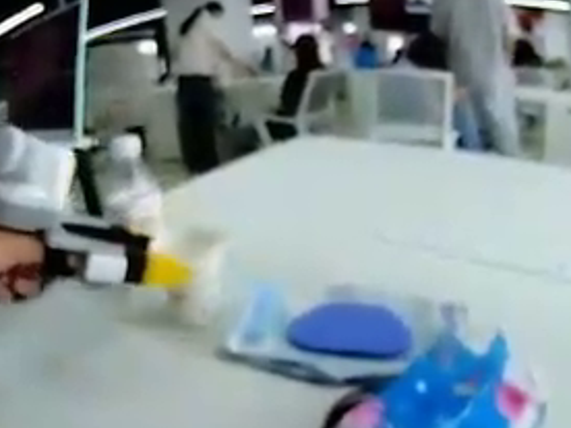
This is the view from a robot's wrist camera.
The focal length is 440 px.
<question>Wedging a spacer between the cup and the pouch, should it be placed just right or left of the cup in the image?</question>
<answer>right</answer>
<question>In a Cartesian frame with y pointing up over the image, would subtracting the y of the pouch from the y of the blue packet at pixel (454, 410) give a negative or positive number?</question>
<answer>negative</answer>
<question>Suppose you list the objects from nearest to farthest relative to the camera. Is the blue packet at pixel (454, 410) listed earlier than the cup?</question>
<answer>yes</answer>
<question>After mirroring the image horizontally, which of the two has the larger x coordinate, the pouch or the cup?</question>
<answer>the cup</answer>
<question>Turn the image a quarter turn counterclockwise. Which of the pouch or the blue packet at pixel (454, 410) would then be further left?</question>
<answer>the pouch</answer>
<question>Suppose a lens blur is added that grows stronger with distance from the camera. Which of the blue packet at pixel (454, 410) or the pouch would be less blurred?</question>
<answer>the blue packet</answer>
